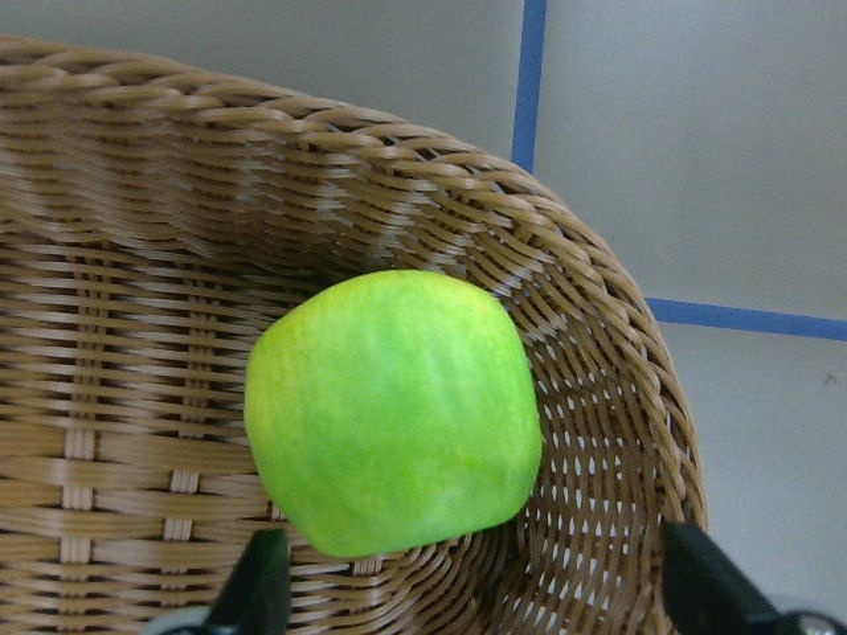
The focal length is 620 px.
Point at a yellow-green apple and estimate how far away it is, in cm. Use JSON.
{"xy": [391, 410], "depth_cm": 16.1}
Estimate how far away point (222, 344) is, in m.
0.216
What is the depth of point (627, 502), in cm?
21.1
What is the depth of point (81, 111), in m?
0.162
